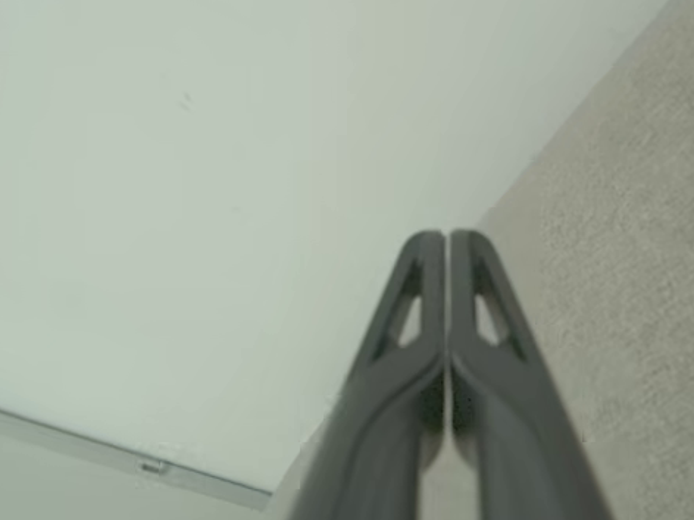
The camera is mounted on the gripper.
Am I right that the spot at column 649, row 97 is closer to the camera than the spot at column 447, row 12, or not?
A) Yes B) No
A
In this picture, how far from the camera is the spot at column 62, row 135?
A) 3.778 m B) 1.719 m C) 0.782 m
C
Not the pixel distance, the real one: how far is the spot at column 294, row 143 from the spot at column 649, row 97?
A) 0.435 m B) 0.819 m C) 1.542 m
A
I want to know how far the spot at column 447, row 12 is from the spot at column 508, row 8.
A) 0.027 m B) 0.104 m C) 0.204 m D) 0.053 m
D
